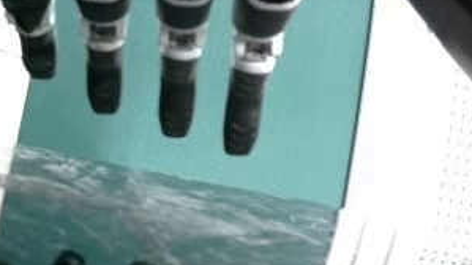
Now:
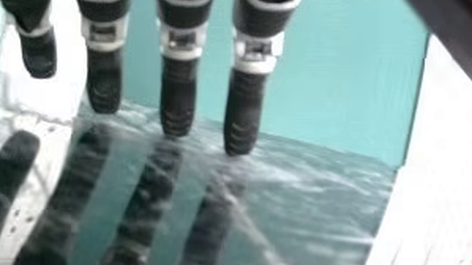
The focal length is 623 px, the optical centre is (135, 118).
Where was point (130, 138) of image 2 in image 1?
[59, 195]
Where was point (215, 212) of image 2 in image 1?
out of view
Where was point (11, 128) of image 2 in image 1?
out of view
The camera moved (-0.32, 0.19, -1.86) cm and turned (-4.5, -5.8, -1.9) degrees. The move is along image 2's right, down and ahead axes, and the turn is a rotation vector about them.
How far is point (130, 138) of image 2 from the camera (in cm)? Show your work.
Match in image 1: (59, 195)
Lens distortion: small
Without the rotation = (59, 195) rotated by (4.5, 5.8, 1.9) degrees = (121, 144)
Parallax in x = 121 − 130 = -9 px, too small to triangulate
Depth ≈ 23.4 cm
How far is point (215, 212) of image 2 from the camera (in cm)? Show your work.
Match in image 1: out of view, so can't triangulate
Depth ≈ 15.4 cm
